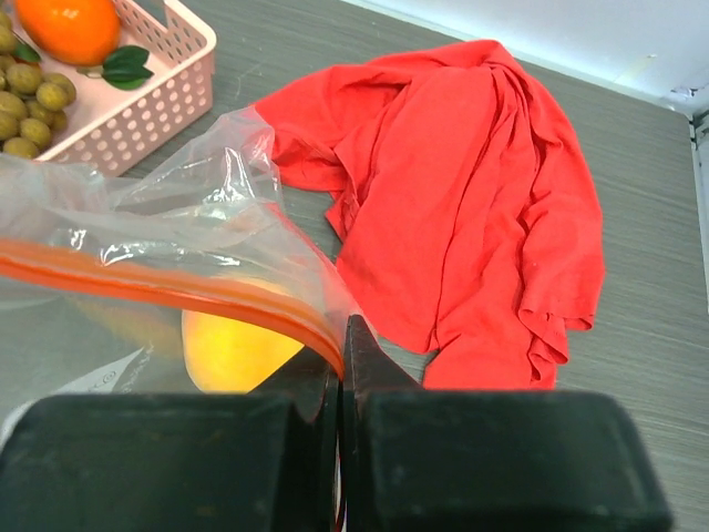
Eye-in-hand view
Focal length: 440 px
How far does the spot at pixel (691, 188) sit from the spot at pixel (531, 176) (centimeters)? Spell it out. Twenty-five centimetres
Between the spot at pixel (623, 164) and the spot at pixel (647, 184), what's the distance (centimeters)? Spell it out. Four centimetres
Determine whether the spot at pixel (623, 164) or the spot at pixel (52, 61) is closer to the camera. The spot at pixel (52, 61)
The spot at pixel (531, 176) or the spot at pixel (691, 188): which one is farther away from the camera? The spot at pixel (691, 188)
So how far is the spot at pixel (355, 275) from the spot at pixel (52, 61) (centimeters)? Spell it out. Thirty-six centimetres
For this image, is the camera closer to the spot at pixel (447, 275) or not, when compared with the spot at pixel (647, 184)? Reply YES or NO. YES
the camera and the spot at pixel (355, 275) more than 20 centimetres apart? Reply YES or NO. YES
